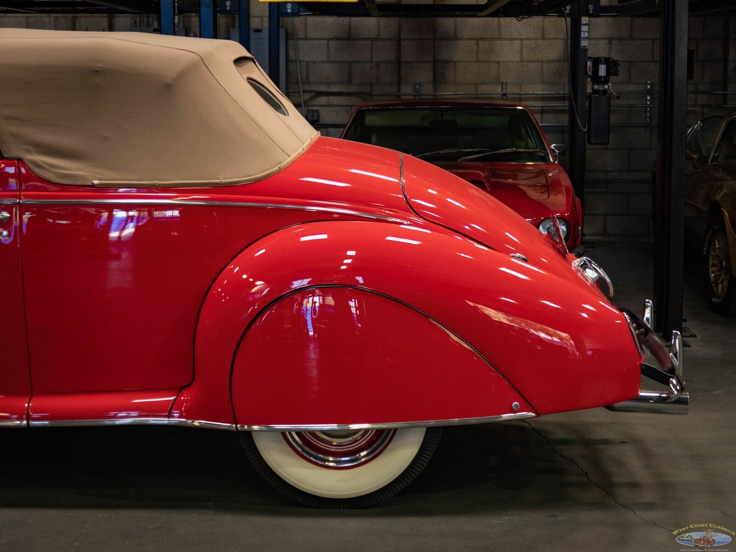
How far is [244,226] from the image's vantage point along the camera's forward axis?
8.63ft

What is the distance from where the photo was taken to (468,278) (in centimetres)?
255

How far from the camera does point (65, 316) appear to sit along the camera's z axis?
2.65 metres

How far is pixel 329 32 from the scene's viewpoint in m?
9.84

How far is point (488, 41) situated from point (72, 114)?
308 inches

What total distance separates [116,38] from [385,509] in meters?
1.94

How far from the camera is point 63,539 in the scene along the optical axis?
2625mm

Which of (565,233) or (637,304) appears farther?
(637,304)

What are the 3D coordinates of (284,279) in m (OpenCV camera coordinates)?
(-0.27, 0.01, 2.50)

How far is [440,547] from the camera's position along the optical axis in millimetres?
2568

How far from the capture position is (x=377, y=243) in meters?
2.55

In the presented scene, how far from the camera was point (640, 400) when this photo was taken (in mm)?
2703

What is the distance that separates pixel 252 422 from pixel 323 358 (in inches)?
13.0

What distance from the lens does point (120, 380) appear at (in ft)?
8.84

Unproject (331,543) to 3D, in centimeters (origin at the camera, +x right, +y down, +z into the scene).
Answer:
(-12, 88, 258)

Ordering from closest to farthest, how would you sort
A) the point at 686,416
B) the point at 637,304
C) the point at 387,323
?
the point at 387,323, the point at 686,416, the point at 637,304

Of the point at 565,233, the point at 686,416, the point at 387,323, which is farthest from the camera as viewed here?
the point at 565,233

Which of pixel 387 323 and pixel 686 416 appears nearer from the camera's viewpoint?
pixel 387 323

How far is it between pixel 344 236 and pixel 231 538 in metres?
1.09

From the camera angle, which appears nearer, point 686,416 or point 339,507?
point 339,507

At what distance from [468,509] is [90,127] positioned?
1902mm

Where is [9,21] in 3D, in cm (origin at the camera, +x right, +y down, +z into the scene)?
(-519, -368, 1134)

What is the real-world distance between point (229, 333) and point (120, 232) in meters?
0.50
